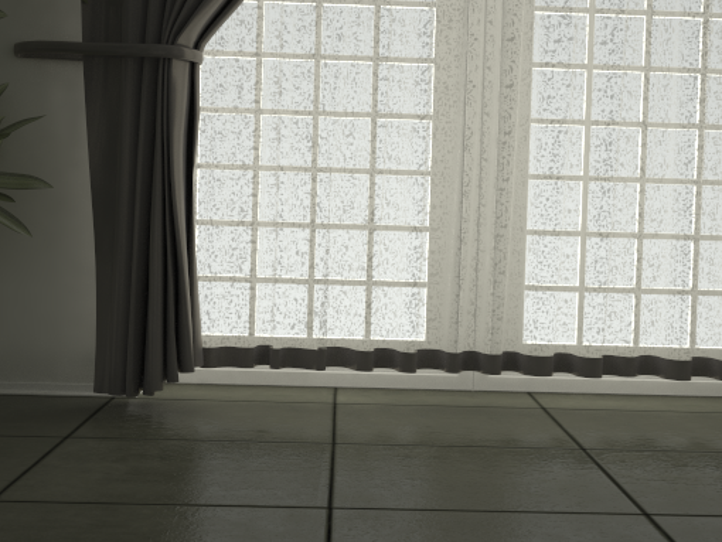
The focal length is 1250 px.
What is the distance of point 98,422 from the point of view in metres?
3.11

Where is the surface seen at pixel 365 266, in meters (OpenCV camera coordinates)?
(0.01, -0.01, 3.43)

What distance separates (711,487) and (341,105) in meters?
1.51

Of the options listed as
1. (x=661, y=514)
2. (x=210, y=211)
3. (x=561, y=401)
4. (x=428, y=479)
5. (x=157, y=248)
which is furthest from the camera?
(x=561, y=401)

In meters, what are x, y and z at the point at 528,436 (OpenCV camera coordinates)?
(0.41, 0.41, 3.07)

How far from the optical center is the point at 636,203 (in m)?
3.47

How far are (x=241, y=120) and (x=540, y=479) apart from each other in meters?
1.39

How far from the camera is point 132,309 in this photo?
324 centimetres

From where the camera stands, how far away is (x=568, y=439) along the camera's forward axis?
3.04 m

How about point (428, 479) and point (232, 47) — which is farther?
point (232, 47)

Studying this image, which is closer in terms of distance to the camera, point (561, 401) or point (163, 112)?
point (163, 112)

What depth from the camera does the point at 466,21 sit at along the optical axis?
136 inches

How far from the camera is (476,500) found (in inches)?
94.0

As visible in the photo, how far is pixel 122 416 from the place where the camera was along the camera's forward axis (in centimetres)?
320

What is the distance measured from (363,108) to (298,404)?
2.76 ft

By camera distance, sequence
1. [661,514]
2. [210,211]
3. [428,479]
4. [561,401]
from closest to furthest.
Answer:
[661,514] < [428,479] < [210,211] < [561,401]

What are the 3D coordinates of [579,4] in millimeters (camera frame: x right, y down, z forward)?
(614, -747, 3485)

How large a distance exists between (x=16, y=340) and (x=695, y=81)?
2018 mm

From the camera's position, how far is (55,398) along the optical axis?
346 centimetres

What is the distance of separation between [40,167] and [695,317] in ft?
6.20

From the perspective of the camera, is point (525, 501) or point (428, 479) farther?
point (428, 479)

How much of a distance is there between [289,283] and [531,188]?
72 cm

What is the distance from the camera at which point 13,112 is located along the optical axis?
11.5 ft
